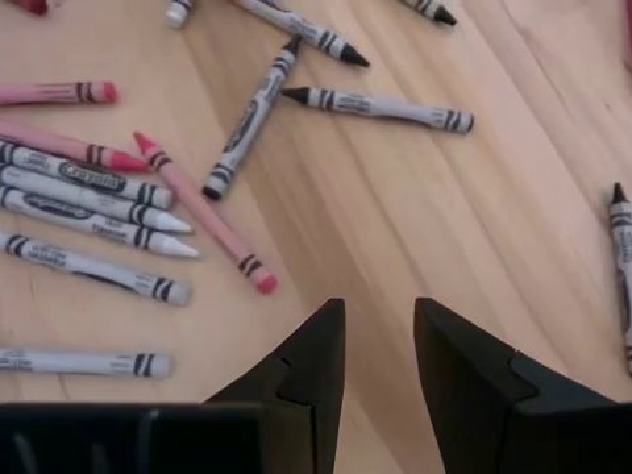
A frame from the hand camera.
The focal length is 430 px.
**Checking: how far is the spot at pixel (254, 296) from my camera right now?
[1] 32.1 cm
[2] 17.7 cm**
[2]

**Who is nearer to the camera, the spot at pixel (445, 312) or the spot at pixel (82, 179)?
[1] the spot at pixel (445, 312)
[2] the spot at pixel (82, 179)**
[1]

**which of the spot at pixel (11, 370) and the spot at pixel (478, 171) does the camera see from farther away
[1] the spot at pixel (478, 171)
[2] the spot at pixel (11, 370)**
[1]

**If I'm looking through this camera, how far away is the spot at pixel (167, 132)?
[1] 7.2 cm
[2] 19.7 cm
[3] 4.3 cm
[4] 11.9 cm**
[2]

